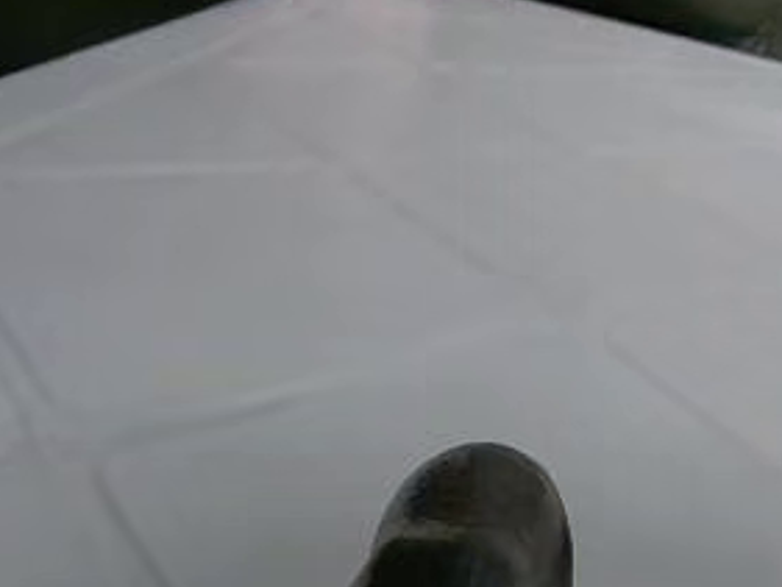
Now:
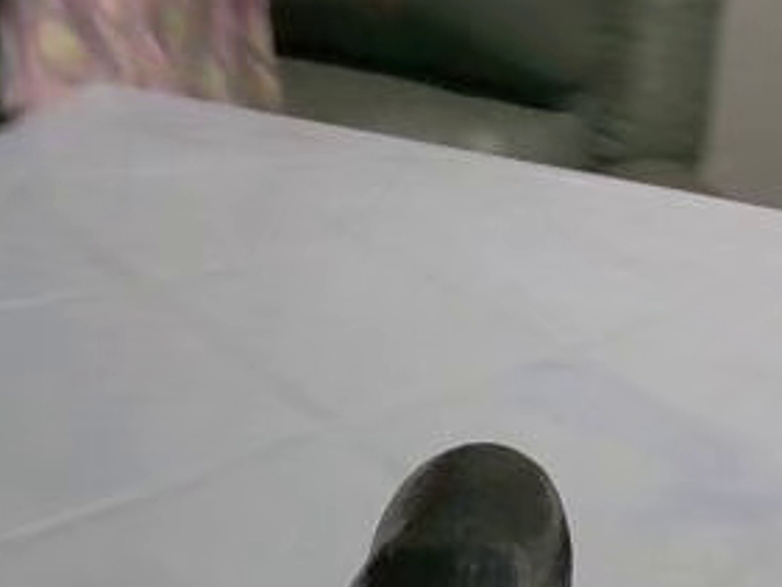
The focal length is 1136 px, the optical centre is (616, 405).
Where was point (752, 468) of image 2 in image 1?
out of view
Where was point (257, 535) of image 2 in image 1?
[531, 186]
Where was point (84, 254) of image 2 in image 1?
[372, 48]
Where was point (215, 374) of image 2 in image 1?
[484, 114]
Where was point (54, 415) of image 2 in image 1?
[378, 114]
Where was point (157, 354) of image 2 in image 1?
[440, 100]
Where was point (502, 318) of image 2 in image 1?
[697, 124]
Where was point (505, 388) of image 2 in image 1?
[703, 156]
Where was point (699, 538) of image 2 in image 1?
out of view
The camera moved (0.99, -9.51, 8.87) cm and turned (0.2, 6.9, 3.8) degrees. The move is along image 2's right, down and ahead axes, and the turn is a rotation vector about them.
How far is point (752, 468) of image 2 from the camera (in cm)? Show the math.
Match in image 1: out of view, so can't triangulate
Depth ≈ 36.8 cm
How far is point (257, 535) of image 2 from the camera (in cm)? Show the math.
Match in image 1: (531, 186)
Lens distortion: small
With the camera's turn undone = (531, 186) rotated by (-0.2, -6.9, -3.8) degrees = (377, 197)
Disparity in y = 197 − 535 = -338 px
Pixels from centre = 197 − 405 = -208 px
Depth = (focal length × move down − pixels from centre × move ahead) ÷ disparity = (1136 × (-9.51) − (-208) × 8.87) ÷ (-338) = (-10803.36 − (-1844.96)) ÷ (-338) = -8958.4 ÷ (-338) = 26.5 cm
